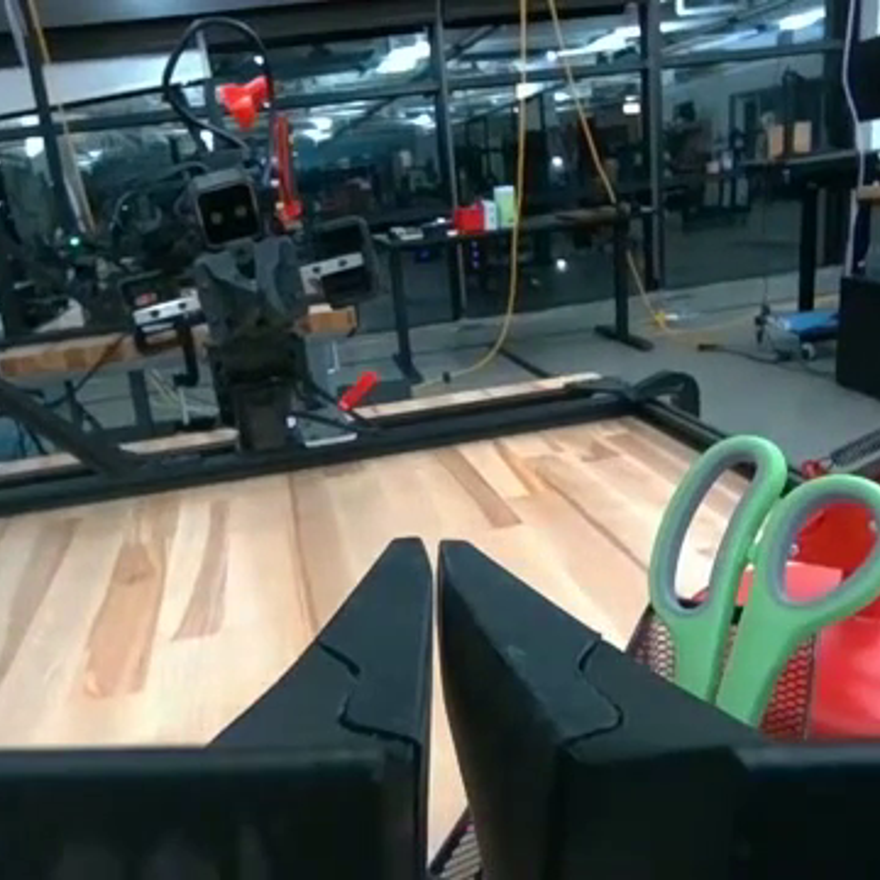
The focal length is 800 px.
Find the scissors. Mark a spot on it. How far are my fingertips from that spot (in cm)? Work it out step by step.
Where the fingertips would meet: pixel (450, 571), depth: about 10.9 cm
Scissors: pixel (732, 683), depth: about 24.8 cm
Forward = object depth - fingertip depth = 24.8 - 10.9 = 13.9 cm
Right of the fingertips: about 10.2 cm
Down from the fingertips: about 5.9 cm
Total distance = sqrt(forward^2 + right^2 + down^2) = sqrt(13.9^2 + 10.2^2 + 5.9^2) = 18.2 cm
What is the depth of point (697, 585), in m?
0.475
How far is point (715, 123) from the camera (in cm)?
458.5
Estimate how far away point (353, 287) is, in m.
0.602
